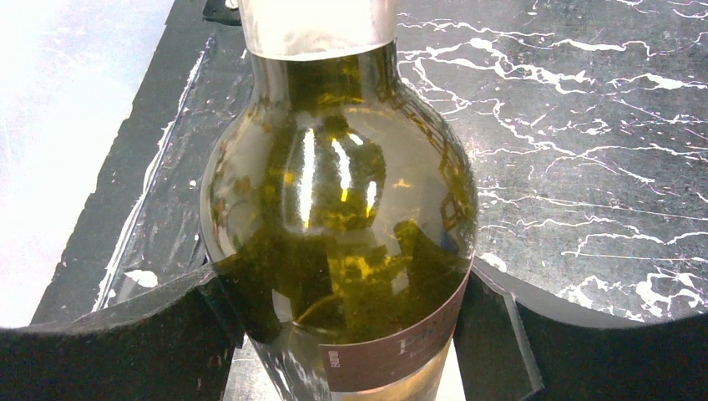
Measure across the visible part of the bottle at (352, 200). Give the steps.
True span ≈ 7.2 cm
Edge pixels: (200, 200), (476, 200)
Apparent span = 476 - 200 = 276 px
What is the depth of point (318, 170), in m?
0.075
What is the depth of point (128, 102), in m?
0.368
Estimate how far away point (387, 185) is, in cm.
7.7
